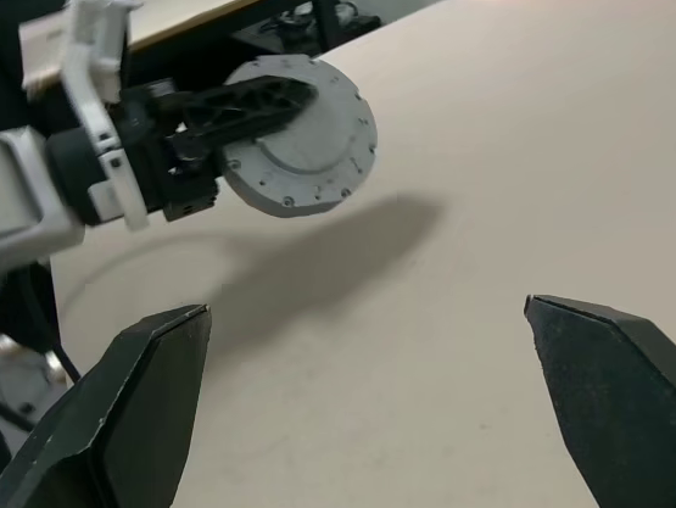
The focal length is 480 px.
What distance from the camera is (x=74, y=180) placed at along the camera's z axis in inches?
8.82

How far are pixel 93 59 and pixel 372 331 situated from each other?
197mm

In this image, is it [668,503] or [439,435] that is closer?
[668,503]

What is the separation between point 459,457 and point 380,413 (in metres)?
0.041

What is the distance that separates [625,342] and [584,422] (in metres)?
0.016

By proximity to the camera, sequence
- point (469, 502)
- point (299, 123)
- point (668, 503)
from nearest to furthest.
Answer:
point (668, 503) → point (469, 502) → point (299, 123)

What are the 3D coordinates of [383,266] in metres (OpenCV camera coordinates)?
(0.028, 0.008, 0.304)

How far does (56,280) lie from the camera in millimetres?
385

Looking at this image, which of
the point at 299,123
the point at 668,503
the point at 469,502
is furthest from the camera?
the point at 299,123

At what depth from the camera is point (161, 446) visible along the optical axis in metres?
0.073

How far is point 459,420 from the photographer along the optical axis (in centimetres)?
21.1

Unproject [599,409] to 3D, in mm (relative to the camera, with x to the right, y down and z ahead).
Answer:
(42, 25, 78)

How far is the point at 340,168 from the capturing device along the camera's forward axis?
0.267 meters

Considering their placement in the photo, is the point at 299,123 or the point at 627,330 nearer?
the point at 627,330

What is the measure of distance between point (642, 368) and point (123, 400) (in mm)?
73

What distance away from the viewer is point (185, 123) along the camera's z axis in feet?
0.767

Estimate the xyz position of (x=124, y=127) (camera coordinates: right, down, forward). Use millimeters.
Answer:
(-102, -61, 226)

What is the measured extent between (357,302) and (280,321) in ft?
0.154

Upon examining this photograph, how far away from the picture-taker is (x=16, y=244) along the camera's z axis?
0.212 meters

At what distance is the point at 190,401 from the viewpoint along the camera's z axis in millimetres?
87

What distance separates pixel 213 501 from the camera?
0.209 meters

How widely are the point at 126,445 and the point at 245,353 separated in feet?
0.705

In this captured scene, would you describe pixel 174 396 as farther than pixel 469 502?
No
